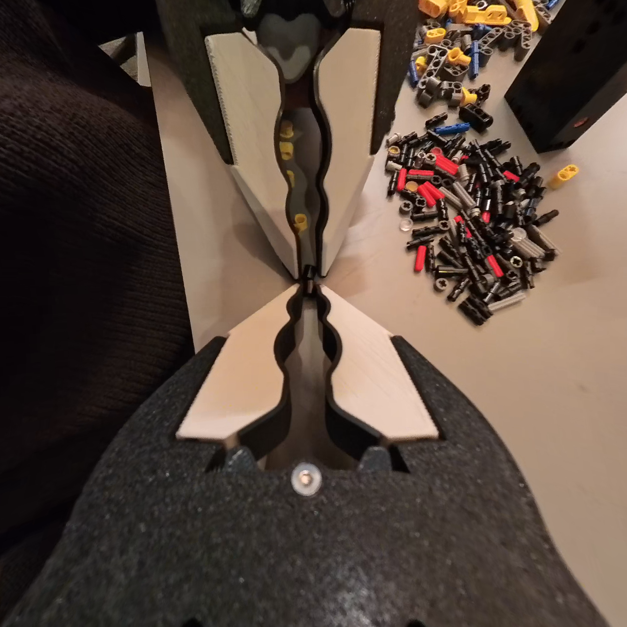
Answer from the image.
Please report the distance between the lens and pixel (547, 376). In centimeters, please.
14.3 centimeters.
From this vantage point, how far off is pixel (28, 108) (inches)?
5.0 inches.
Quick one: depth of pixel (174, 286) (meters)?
0.185 meters.
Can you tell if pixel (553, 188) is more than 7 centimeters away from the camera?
Yes.
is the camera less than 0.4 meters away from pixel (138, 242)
Yes.
